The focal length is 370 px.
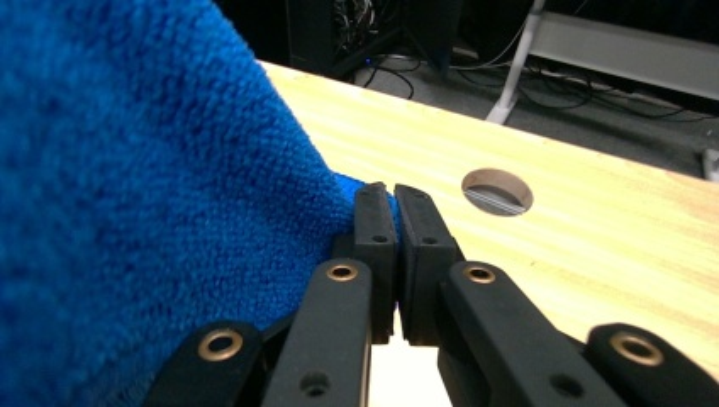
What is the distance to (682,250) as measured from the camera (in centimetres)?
22.8

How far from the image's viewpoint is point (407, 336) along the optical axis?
8.3 cm

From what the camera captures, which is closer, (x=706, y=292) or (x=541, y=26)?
(x=706, y=292)

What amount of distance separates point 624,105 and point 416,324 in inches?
74.99

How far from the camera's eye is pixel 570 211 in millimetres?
250

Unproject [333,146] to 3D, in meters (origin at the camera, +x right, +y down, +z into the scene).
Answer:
(-0.021, -0.045, 0.296)

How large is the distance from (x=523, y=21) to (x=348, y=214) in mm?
1829

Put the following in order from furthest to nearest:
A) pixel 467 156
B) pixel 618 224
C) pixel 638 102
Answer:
pixel 638 102 > pixel 467 156 > pixel 618 224

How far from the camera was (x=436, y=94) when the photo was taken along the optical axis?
160.2cm

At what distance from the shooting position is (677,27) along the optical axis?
1373 mm

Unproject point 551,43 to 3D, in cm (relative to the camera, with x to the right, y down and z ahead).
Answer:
(68.2, -56.5, 129.2)

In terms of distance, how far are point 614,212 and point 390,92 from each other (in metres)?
1.44

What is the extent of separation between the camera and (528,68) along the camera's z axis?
5.636 feet

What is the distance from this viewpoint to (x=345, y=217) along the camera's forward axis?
0.10 meters

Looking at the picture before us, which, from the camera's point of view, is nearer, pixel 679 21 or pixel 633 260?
pixel 633 260

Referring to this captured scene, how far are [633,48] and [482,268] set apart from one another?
1491mm

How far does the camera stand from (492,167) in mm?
282

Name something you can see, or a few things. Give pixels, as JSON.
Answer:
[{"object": "towel", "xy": [144, 211]}]
